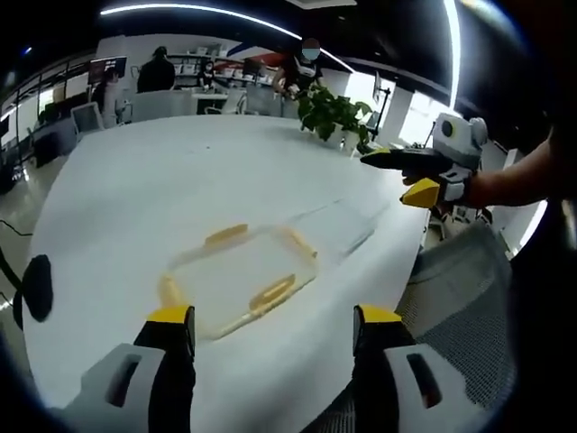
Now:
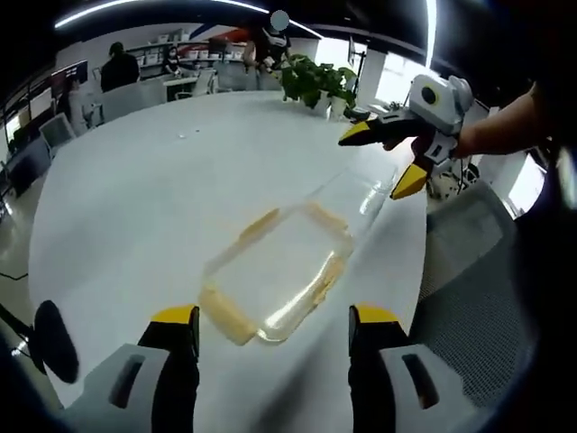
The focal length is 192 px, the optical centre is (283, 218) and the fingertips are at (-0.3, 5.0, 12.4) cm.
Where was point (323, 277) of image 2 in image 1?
[272, 294]
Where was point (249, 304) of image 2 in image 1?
[197, 298]
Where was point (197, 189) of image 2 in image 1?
[193, 198]
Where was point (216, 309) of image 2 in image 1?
[168, 295]
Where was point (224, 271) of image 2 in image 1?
[185, 268]
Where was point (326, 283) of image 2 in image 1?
[270, 299]
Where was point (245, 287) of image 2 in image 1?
[198, 284]
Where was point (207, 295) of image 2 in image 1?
[164, 282]
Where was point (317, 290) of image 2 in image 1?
[260, 302]
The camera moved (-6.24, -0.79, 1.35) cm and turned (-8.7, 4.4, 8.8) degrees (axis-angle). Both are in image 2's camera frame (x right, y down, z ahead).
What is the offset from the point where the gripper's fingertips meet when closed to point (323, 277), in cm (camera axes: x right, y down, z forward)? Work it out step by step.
Same point in image 1: (272, 294)
Lens distortion: small
Without the rotation = (272, 294) rotated by (8.7, -4.4, -8.8) degrees = (267, 264)
Parallax in x = 267 − 323 = -56 px
Pixels from centre = 267 − 283 = -16 px
Depth = (focal length × move right − pixels from centre × move ahead) ÷ parallax = (192 × (-6.24) − (-16) × 1.35) ÷ (-56) = (-1198.08 − (-21.6)) ÷ (-56) = -1176.48 ÷ (-56) = 21.0 cm
Right of the camera ≈ 4.6 cm
Down from the camera ≈ 6.8 cm
Offset = (right, down, depth) − fingertips = (4.6, 6.8, 21.0) − (-0.3, 5.0, 12.4) = (4.9, 1.8, 8.6) cm
Would the fingertips close on that exact spot? no
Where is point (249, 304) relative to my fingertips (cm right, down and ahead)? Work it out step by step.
Same point in image 1: (197, 298)
Lens distortion: too large to triangulate
Estimated depth ≈ 16.8 cm
Right of the camera ≈ -3.3 cm
Down from the camera ≈ 8.2 cm
Offset = (right, down, depth) − fingertips = (-3.3, 8.2, 16.8) − (-0.3, 5.0, 12.4) = (-3.0, 3.2, 4.4) cm
Would the fingertips close on that exact spot? no
